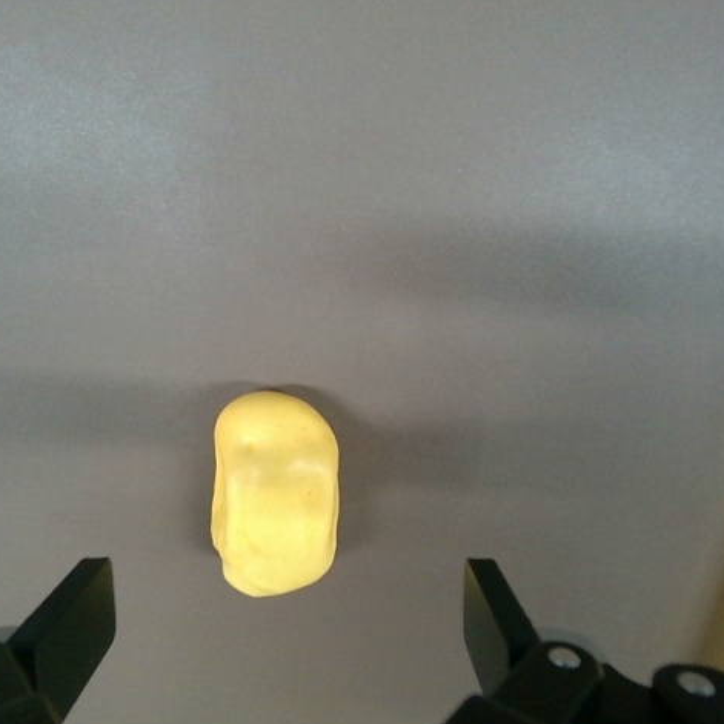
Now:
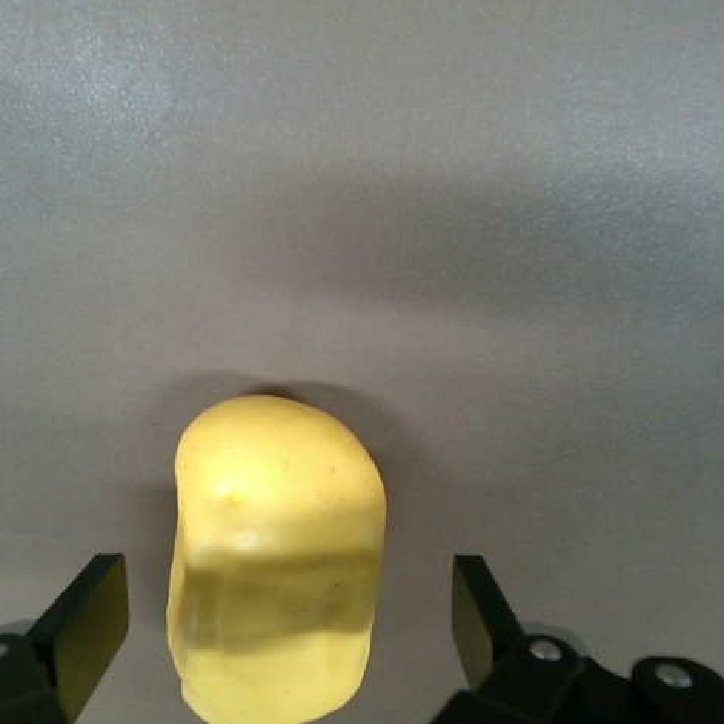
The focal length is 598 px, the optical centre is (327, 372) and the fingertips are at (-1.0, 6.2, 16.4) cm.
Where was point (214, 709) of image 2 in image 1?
[243, 577]
